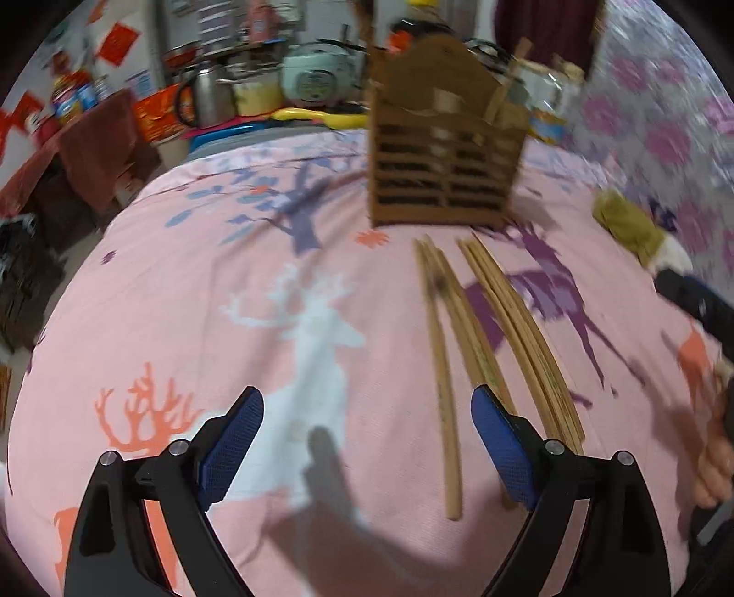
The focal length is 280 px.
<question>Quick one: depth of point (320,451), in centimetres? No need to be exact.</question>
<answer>14 centimetres</answer>
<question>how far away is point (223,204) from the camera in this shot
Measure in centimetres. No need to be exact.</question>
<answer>29 centimetres</answer>
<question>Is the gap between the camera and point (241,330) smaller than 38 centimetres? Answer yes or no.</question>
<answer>yes</answer>
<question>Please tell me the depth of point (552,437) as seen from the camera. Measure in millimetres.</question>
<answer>136 millimetres</answer>
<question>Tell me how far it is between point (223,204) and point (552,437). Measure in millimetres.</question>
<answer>393 millimetres</answer>
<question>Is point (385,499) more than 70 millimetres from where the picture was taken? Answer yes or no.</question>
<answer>yes</answer>
